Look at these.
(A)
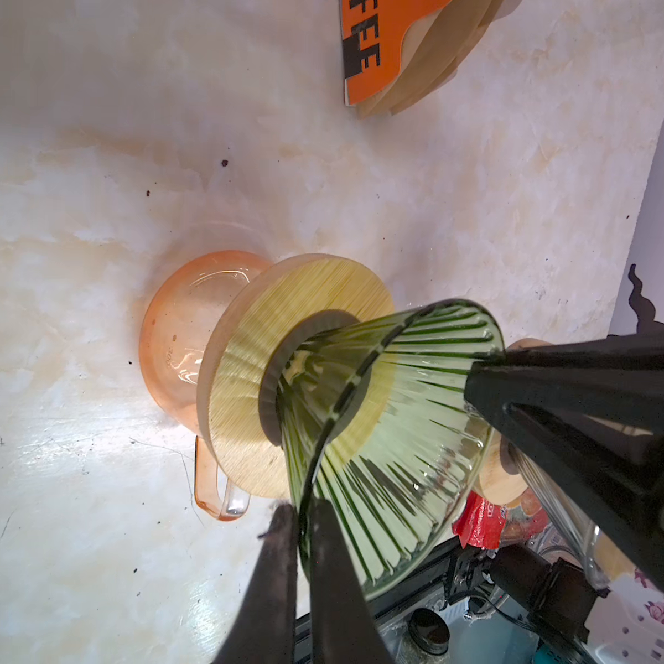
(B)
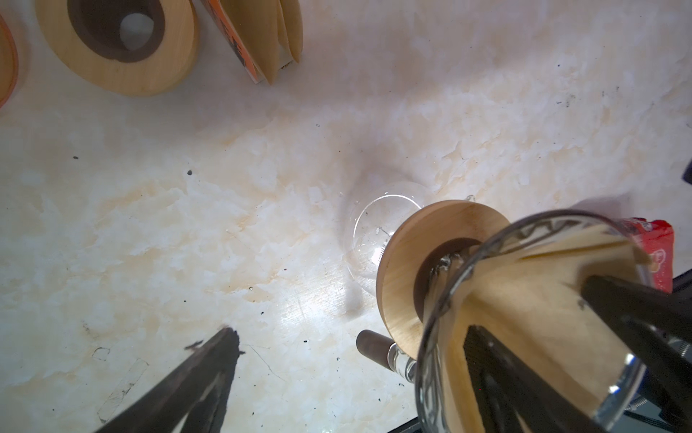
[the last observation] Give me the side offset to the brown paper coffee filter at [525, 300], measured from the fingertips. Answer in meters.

Right 0.090 m.

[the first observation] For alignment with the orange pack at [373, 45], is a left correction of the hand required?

Nope.

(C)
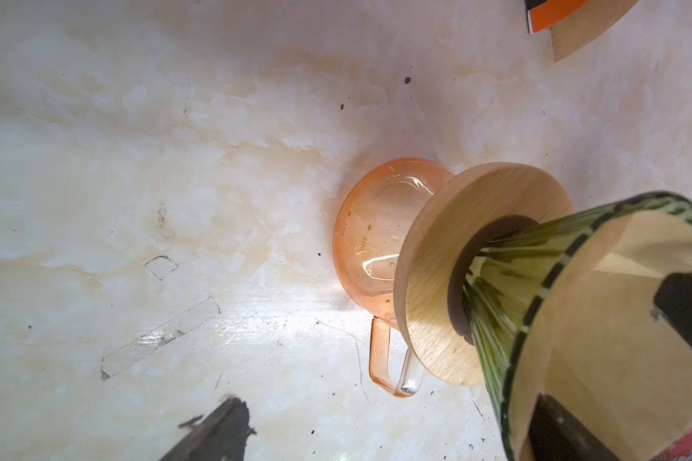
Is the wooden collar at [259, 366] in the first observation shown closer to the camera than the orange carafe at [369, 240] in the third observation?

Yep.

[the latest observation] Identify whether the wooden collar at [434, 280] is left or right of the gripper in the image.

Right.

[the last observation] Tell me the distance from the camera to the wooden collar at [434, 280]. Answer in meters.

0.132 m.

